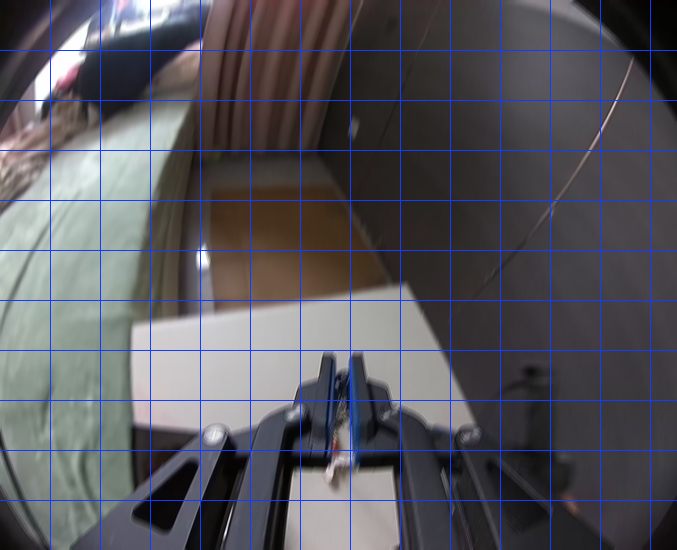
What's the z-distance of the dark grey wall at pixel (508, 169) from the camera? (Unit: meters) approx. 0.509 m
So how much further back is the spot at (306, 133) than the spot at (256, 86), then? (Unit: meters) approx. 0.363 m
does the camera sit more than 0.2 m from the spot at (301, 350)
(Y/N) Y
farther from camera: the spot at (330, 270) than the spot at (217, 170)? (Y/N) N
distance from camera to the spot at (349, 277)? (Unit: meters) approx. 1.015 m
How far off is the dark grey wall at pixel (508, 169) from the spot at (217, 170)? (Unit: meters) approx. 1.397 m
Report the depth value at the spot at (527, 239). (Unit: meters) approx. 0.507 m
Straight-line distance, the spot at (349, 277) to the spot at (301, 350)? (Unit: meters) approx. 0.704 m
